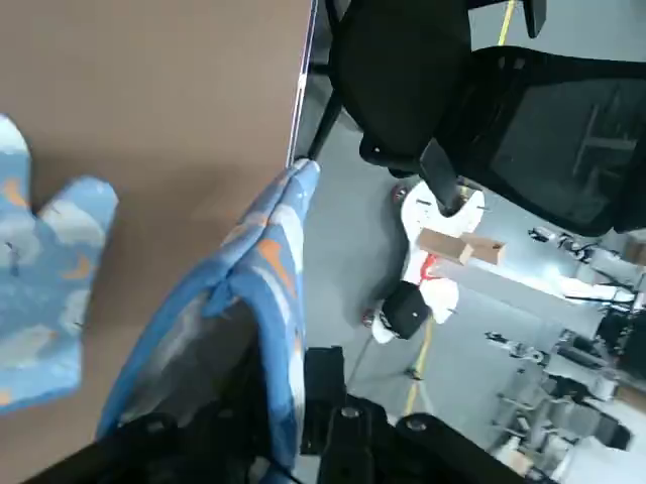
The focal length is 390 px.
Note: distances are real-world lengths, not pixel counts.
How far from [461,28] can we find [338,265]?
1.039 m

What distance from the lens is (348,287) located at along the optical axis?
74.79 inches

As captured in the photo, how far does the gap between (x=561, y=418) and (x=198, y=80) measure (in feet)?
18.333

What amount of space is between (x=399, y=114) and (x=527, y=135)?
0.375m

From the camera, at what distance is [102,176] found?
1.144ft

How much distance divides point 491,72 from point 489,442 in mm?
4767

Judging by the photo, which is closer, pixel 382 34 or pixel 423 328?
pixel 382 34

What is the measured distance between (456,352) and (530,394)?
2.684 metres

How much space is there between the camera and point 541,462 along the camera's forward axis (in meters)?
4.889

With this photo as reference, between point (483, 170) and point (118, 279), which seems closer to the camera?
point (118, 279)

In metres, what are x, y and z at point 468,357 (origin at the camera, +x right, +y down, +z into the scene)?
(1.212, 0.946, 3.302)

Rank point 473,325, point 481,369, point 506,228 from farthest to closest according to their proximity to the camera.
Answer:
point 481,369
point 473,325
point 506,228

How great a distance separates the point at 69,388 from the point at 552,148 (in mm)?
1183

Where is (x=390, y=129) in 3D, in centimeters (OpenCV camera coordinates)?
(17.5, -31.9, 106.5)

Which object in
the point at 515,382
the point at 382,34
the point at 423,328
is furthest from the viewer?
the point at 515,382

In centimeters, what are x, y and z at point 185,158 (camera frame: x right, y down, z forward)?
(-14.3, -8.9, 39.5)

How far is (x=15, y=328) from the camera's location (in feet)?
1.062

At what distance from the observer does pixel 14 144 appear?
28.8 cm

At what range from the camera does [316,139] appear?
132.0 cm

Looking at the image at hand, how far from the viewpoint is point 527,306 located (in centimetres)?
183.0

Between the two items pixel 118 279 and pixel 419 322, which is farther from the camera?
pixel 419 322

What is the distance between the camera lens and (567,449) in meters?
4.955

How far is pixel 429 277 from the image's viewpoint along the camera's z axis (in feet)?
7.011
